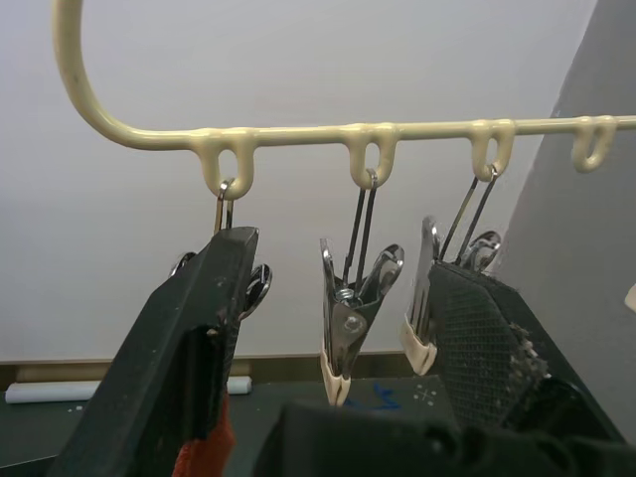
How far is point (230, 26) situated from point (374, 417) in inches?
25.19

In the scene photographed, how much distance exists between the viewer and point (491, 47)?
0.661 metres

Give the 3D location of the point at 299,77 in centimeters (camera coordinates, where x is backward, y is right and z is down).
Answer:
(-62.9, -3.2, -26.1)

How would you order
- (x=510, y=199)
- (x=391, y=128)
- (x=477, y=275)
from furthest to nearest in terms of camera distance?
(x=510, y=199) > (x=391, y=128) > (x=477, y=275)

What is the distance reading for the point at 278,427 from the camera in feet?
0.172

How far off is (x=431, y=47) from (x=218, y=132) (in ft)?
1.984

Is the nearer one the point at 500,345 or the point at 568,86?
the point at 500,345

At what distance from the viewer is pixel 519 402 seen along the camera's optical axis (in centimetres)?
6.7

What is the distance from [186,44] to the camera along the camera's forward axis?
580mm

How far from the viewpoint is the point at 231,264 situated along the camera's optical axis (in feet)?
0.259

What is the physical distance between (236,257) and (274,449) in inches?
1.58

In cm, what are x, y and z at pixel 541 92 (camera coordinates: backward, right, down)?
(-71.4, 40.6, -26.9)

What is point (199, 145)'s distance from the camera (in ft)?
0.495

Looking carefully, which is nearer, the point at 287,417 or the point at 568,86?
the point at 287,417

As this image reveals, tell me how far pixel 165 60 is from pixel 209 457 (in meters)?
0.634

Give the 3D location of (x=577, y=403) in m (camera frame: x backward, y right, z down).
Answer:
(-0.061, 0.041, 0.026)

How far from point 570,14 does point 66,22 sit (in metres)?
0.821

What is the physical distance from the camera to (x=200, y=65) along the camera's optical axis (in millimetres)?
600

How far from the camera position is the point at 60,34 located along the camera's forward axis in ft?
0.281

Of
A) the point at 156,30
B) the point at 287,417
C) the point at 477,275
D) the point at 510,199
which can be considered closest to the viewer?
the point at 287,417

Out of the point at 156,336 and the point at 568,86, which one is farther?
the point at 568,86

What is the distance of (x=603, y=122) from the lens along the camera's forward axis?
0.633 feet
